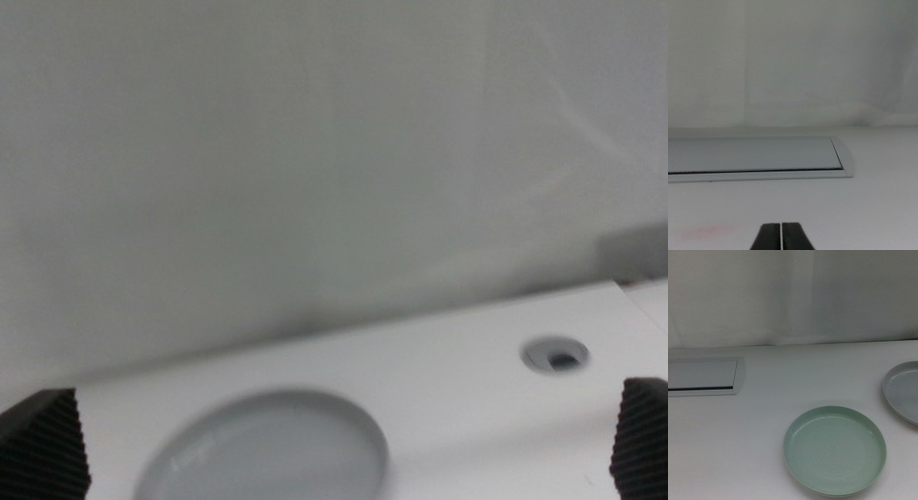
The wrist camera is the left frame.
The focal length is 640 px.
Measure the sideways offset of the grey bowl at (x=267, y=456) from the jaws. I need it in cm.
5.6 left
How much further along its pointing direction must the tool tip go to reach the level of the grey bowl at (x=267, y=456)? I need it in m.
0.309
